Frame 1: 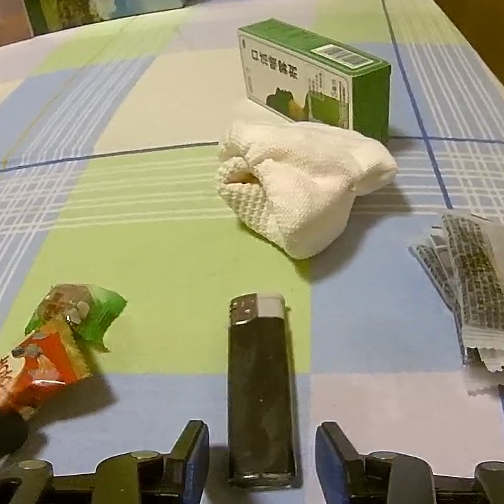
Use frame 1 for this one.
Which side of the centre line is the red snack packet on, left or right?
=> left
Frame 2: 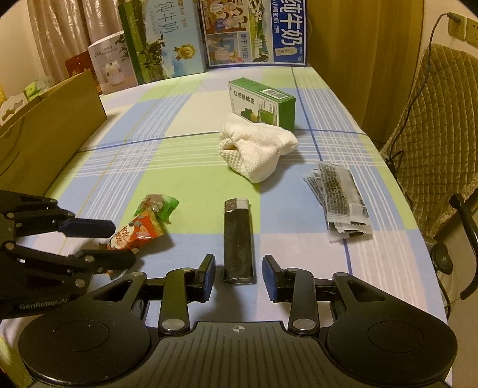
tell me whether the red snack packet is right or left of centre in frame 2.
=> left
